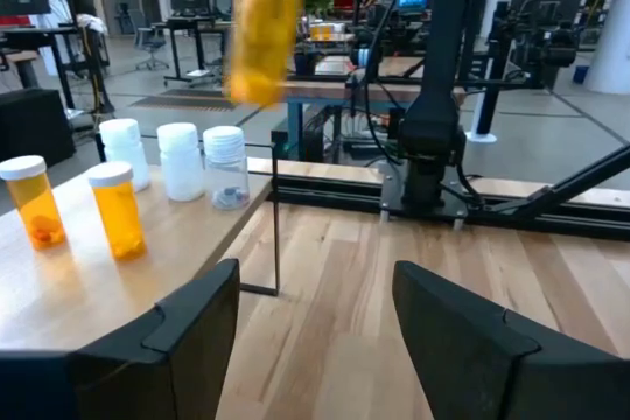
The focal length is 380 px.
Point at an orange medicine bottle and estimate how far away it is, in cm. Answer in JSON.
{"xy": [109, 175], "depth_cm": 22.7}
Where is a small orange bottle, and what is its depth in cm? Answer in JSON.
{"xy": [21, 170], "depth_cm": 23.8}
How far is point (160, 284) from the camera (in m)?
0.23
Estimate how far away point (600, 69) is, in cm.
442.3
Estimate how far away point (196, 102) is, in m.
4.60
